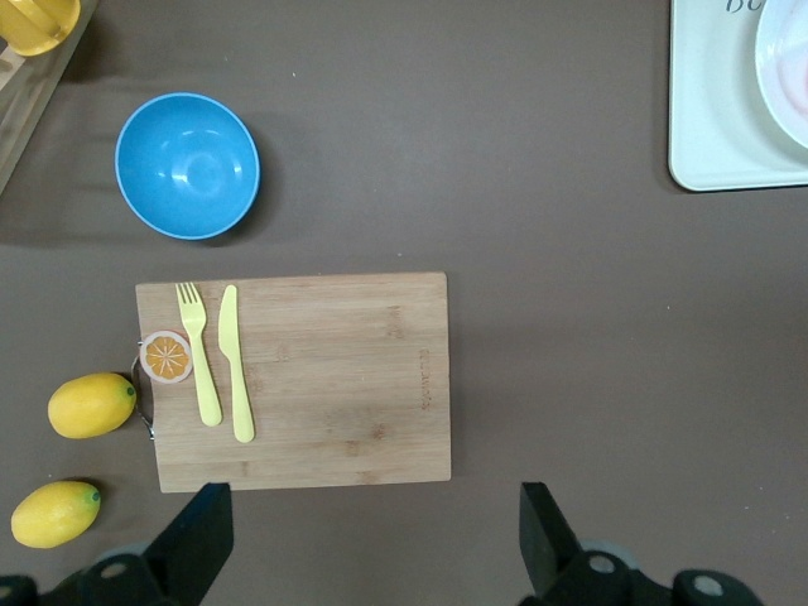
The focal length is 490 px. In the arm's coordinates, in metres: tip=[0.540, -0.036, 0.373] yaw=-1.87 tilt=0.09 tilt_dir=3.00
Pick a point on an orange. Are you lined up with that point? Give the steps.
Orange: pixel (167, 362)
Spot straight below the gripper: (393, 305)
Error right in the picture ≈ -0.244 m
Error up in the picture ≈ -0.056 m
Picture right, in the arm's axes = (cos(yaw), sin(yaw)) = (cos(-1.87), sin(-1.87)) = (-0.295, -0.956)
Picture up, in the arm's axes = (-sin(yaw), cos(yaw)) = (0.956, -0.295)
Move = error right · picture right + error up · picture up = -0.244 · (-0.295, -0.956) + (-0.056) · (0.956, -0.295) = (0.018, 0.250) m
Goal = tip + move = (0.540, -0.036) + (0.018, 0.250) = (0.558, 0.214) m
Distance to move = √(0.018² + 0.250²) = 0.251 m
Lined up (within 0.02 m)? 0.251 ≥ 0.02, so no
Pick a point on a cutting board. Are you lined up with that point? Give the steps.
Cutting board: pixel (346, 352)
Spot straight below the gripper: (393, 305)
Error right in the picture ≈ -0.052 m
Error up in the picture ≈ -0.051 m
Picture right, in the arm's axes = (cos(yaw), sin(yaw)) = (cos(-1.87), sin(-1.87)) = (-0.295, -0.956)
Picture up, in the arm's axes = (-sin(yaw), cos(yaw)) = (0.956, -0.295)
Move = error right · picture right + error up · picture up = -0.052 · (-0.295, -0.956) + (-0.051) · (0.956, -0.295) = (-0.033, 0.065) m
Goal = tip + move = (0.540, -0.036) + (-0.033, 0.065) = (0.507, 0.029) m
Distance to move = √((-0.033)² + 0.065²) = 0.073 m
Lined up (within 0.02 m)? 0.073 ≥ 0.02, so no
